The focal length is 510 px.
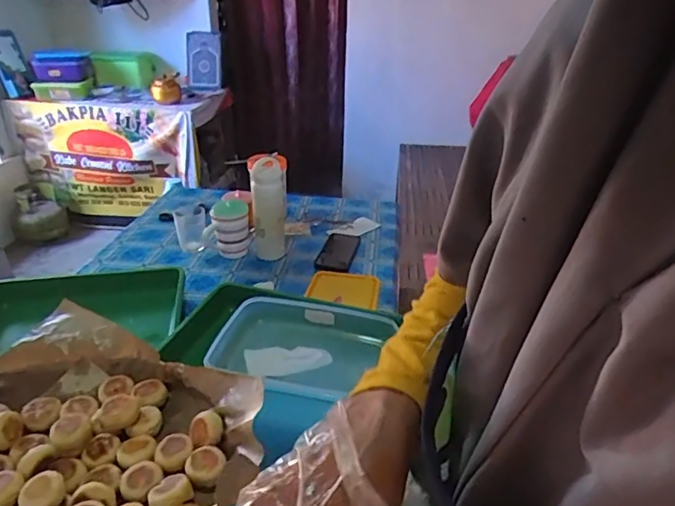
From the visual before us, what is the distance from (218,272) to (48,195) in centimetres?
186.6

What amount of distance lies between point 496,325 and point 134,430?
478mm

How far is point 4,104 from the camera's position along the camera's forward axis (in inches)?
92.74

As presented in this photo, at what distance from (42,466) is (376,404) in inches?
15.70

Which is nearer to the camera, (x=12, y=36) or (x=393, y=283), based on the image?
(x=393, y=283)

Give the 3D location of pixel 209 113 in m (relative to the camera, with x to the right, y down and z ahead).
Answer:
(-0.619, -0.677, 2.447)

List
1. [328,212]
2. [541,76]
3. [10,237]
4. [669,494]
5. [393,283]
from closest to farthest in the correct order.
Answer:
1. [669,494]
2. [541,76]
3. [393,283]
4. [328,212]
5. [10,237]

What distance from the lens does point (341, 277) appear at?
106.5 centimetres

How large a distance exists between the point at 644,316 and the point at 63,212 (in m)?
2.795

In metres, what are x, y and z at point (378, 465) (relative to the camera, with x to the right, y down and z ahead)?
(0.022, 0.116, 0.277)

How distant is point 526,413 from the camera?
0.197 m

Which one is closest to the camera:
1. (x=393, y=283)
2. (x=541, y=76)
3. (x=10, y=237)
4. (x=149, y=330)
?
(x=541, y=76)

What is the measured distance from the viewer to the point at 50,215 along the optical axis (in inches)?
96.25

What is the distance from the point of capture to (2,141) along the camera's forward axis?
238.4 centimetres

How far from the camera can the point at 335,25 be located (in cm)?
270.6

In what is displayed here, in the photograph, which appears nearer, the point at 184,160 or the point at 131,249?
the point at 131,249

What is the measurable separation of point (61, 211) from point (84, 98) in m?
0.570

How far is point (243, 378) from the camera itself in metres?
0.574

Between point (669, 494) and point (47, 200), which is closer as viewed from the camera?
point (669, 494)

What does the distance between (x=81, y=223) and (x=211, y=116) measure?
2.828 ft

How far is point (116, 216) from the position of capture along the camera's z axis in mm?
2558

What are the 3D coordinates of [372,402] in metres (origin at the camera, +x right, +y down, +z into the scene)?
(0.021, 0.090, 0.306)

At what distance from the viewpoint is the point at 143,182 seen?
2.469m
